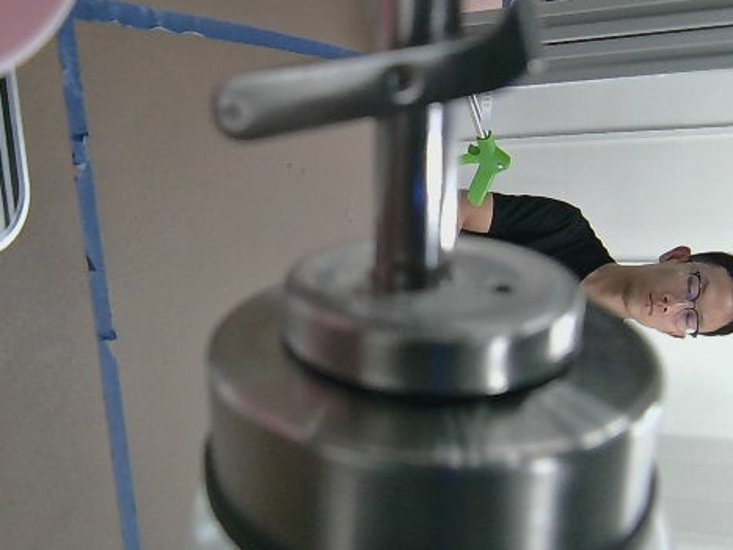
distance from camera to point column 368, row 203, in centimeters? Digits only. 59.2
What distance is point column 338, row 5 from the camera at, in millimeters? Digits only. 526
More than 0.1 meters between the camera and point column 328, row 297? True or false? True.
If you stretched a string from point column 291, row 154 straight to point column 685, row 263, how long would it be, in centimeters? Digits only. 133.7
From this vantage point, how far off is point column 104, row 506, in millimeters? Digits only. 289
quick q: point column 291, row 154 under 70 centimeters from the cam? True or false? True.
